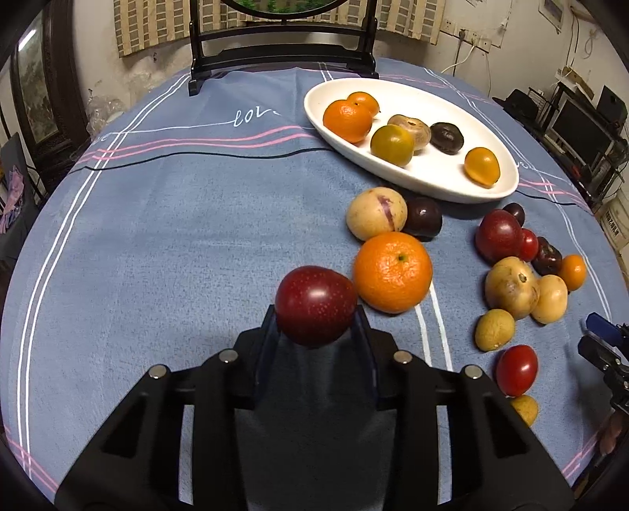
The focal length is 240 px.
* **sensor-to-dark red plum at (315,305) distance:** 10 cm
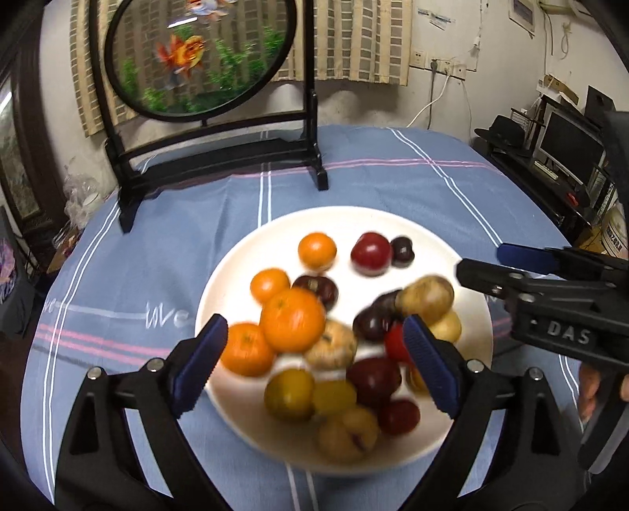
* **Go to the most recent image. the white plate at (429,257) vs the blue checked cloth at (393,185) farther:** the blue checked cloth
